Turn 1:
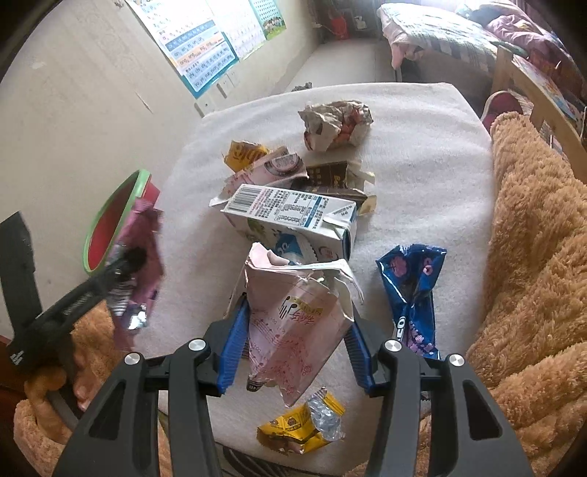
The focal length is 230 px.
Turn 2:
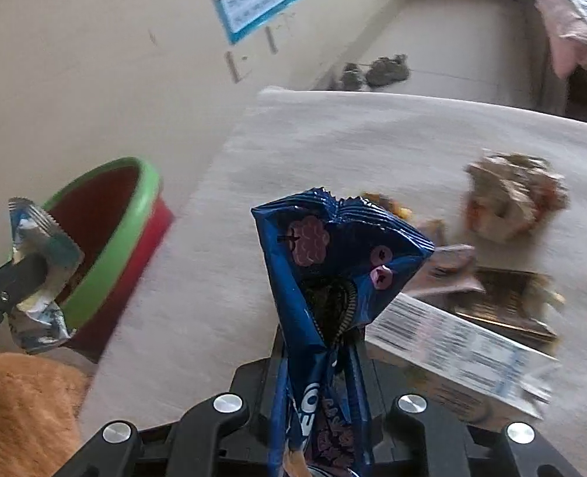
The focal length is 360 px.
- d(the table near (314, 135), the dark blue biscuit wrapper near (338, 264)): 29.1 centimeters.
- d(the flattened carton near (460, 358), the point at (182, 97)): 71.0 centimeters.
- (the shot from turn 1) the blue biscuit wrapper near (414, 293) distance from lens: 14.6 centimeters.
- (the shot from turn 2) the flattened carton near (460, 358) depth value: 16.2 centimeters.
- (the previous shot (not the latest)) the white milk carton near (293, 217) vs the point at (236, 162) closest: The white milk carton near (293, 217).
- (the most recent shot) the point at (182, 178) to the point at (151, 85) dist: 21.9 centimeters.
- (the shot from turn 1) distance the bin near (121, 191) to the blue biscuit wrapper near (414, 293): 56.9 centimeters.
